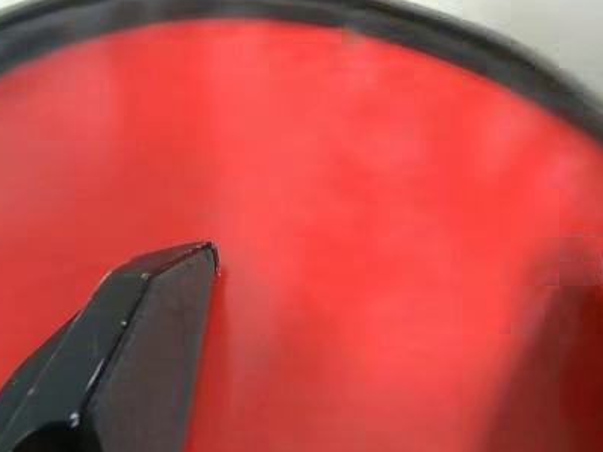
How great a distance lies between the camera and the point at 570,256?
108 mm

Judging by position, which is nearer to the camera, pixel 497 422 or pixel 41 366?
pixel 41 366

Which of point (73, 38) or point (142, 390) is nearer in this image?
point (142, 390)

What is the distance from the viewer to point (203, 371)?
99 mm

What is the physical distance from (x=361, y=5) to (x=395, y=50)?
16 millimetres

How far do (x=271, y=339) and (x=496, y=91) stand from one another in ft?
0.246

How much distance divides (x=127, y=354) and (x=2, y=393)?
0.013 m

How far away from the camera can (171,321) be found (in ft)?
0.270

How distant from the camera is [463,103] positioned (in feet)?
0.424

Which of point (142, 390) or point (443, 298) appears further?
point (443, 298)

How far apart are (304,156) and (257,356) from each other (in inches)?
1.70

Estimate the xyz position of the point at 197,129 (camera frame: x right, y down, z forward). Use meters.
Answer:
(-0.021, -0.020, 0.126)

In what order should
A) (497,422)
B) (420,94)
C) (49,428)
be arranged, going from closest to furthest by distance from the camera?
(49,428), (497,422), (420,94)

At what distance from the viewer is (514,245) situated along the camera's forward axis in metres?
0.110

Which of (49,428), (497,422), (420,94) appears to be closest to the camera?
(49,428)

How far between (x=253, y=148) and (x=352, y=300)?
39mm

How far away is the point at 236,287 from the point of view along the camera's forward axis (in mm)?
107

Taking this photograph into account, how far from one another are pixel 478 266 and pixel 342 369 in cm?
3.2

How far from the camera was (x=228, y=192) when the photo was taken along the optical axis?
0.118 metres

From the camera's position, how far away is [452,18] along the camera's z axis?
142 millimetres

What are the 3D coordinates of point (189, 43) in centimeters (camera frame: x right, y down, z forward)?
(-2.5, -4.1, 13.7)

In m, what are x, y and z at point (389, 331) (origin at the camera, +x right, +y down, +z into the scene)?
(0.015, 0.018, 0.103)

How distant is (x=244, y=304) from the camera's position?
10.5 cm
